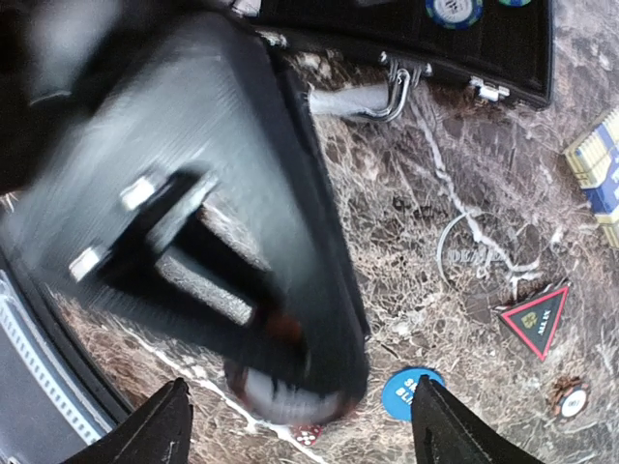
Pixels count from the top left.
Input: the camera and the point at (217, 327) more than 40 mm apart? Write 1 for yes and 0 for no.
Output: 1
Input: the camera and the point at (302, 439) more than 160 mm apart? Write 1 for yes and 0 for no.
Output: 1
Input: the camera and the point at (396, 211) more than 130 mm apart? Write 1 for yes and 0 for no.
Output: 1
